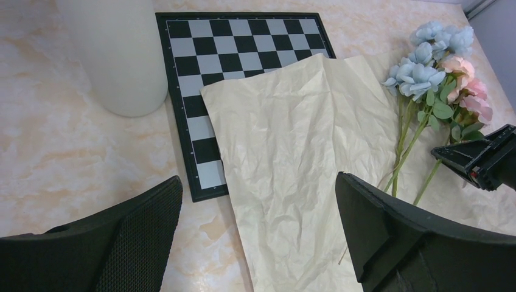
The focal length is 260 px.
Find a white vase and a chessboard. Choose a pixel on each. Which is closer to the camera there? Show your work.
White vase: pixel (112, 27), depth ~ 23.0 cm
Chessboard: pixel (223, 45), depth ~ 44.7 cm
Compare the depths: 23.0 < 44.7
Closer: white vase
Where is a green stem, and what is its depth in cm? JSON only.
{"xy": [439, 161], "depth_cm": 50.1}
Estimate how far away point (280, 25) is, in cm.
49.8
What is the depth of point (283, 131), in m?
0.411
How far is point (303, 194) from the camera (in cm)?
39.5
